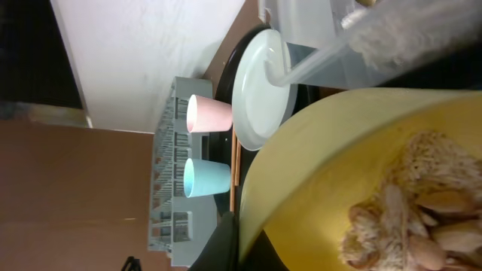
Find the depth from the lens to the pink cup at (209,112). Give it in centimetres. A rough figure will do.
About 48 centimetres

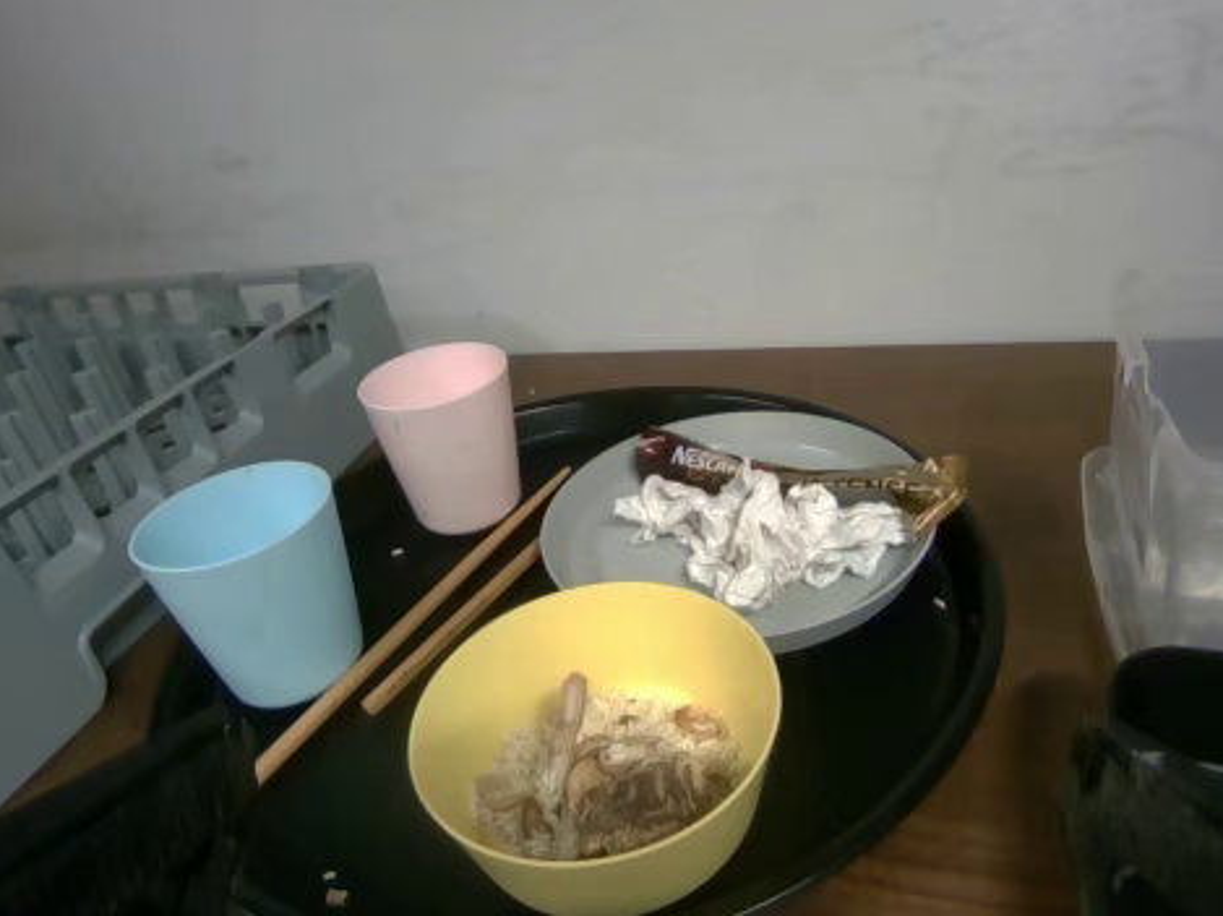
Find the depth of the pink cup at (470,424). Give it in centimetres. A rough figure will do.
About 42 centimetres

